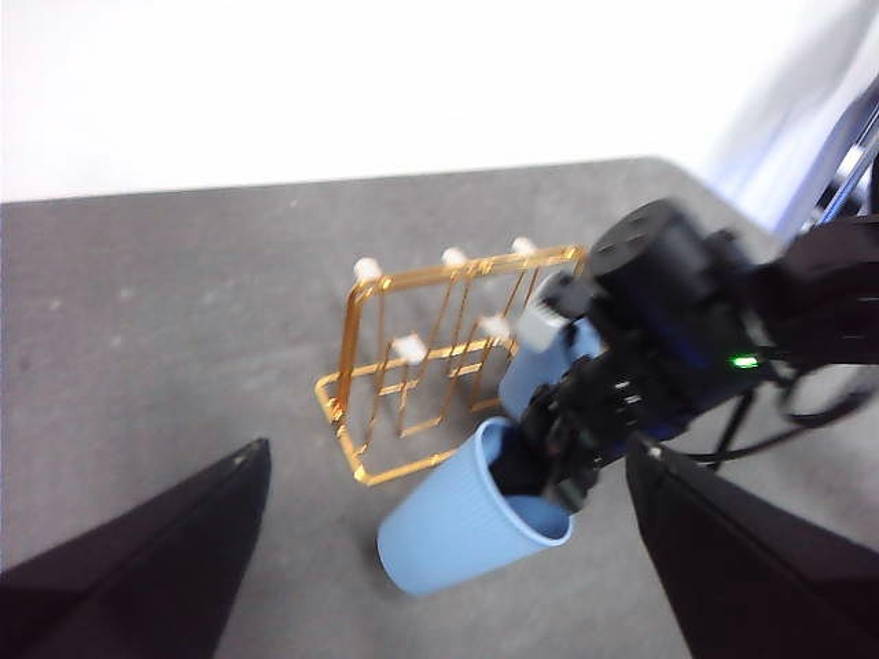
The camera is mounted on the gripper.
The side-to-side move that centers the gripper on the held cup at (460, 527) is 0.7 cm to the right.
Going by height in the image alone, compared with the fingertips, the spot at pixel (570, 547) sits lower.
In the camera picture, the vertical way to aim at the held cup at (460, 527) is down.
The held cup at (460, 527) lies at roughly 36.8 cm from the camera.
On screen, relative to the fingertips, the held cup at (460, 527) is lower.
